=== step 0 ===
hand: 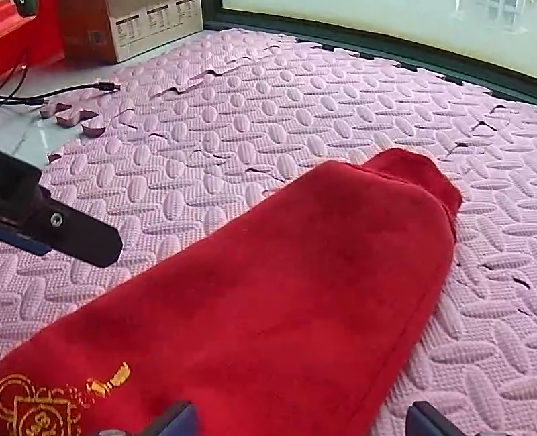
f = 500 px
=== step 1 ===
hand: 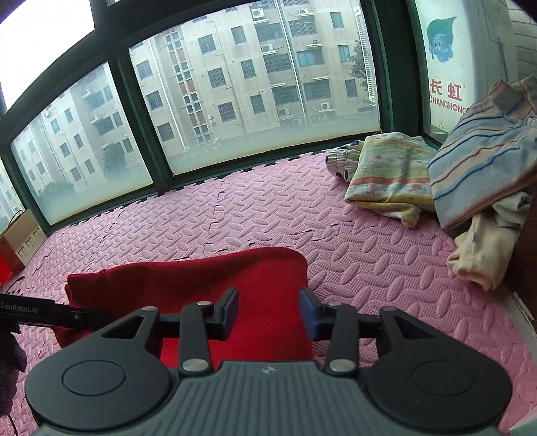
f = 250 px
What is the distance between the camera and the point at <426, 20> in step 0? 565 millimetres
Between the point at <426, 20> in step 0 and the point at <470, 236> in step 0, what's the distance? 381 millimetres
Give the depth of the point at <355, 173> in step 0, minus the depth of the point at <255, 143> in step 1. -305 millimetres
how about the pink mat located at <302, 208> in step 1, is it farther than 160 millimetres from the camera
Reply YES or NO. YES
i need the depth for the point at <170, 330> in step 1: 85 millimetres
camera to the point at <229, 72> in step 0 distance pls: 540 millimetres
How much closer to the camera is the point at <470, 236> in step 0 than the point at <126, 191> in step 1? 356 millimetres
